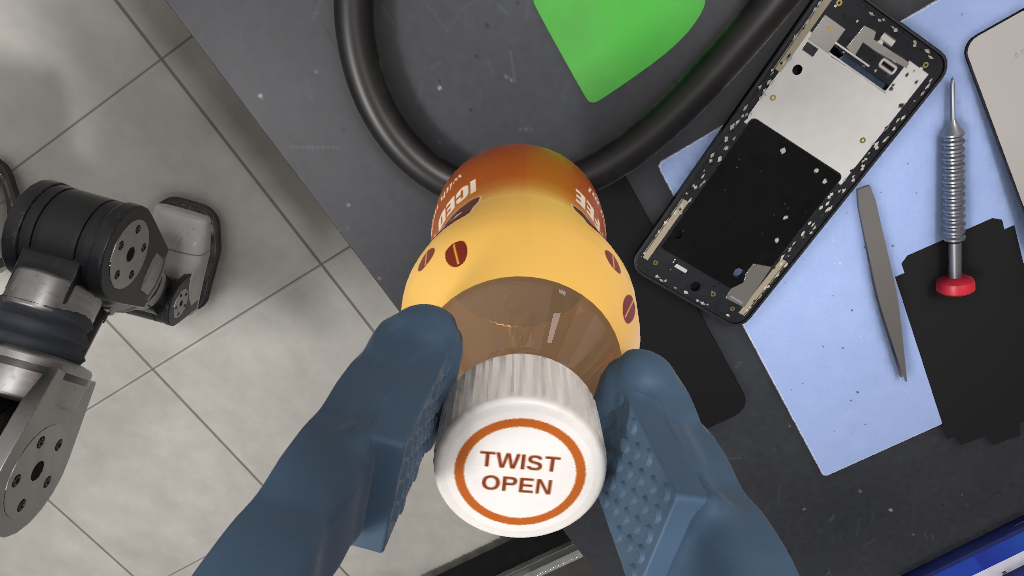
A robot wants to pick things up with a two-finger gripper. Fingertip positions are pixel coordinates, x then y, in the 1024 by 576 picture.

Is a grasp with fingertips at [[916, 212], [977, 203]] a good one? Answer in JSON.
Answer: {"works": true}

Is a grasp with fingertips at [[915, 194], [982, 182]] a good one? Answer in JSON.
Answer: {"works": true}

